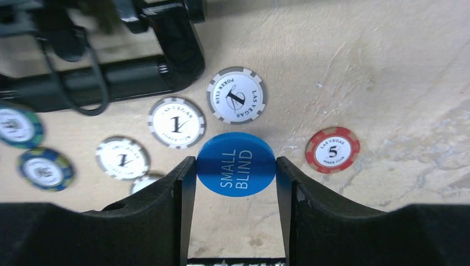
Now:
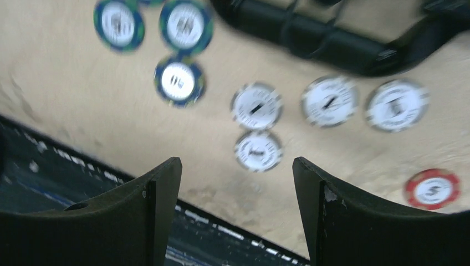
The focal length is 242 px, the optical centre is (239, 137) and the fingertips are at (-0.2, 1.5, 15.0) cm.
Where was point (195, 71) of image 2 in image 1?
[49, 157]
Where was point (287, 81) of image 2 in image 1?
[129, 124]
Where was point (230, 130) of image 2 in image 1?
[120, 187]
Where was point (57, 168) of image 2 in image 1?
out of view
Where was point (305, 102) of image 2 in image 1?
[157, 134]
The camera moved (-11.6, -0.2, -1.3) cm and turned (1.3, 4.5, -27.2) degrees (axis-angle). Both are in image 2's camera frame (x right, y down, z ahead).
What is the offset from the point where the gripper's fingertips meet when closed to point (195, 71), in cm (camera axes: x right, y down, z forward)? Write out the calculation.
In image 1: (49, 157)
Lens distortion: small
Without the rotation = (49, 157) rotated by (-1.3, -4.5, 27.2) degrees = (29, 64)
Shift in x = 29 − 195 = -166 px
Pixels from centre = 29 − 239 = -210 px
Depth = (focal length × move right − pixels from centre × move ahead) / shift = (242 × (-11.6) − (-210) × (-1.3)) / (-166) = (-2807.2 − 273) / (-166) = -3080.2 / (-166) = 18.6 cm
Right of the camera = (x − centre x) × depth / focal length = (195 − 239) × 18.6 / 242 = -3.4 cm
Down from the camera = (y − centre y) × depth / focal length = (71 − 137) × 18.6 / 242 = -5.1 cm
Offset = (right, down, depth) − fingertips = (-3.4, -5.1, 18.6) − (-0.2, 1.5, 15.0) = (-3.2, -6.6, 3.6) cm
Between the fingers? no
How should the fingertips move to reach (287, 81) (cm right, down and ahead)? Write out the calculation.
In image 1: (129, 124)
Lens distortion: small
Without the rotation = (129, 124) rotated by (-1.3, -4.5, 27.2) degrees = (124, 74)
Shift in x = 124 − 287 = -163 px
Pixels from centre = 124 − 239 = -115 px
Depth = (focal length × move right − pixels from centre × move ahead) / shift = (242 × (-11.6) − (-115) × (-1.3)) / (-163) = (-2807.2 − 149.5) / (-163) = -2956.7 / (-163) = 18.1 cm
Right of the camera = (x − centre x) × depth / focal length = (287 − 239) × 18.1 / 242 = 3.6 cm
Down from the camera = (y − centre y) × depth / focal length = (81 − 137) × 18.1 / 242 = -4.2 cm
Offset = (right, down, depth) − fingertips = (3.6, -4.2, 18.1) − (-0.2, 1.5, 15.0) = (3.8, -5.7, 3.1) cm
Between the fingers? no
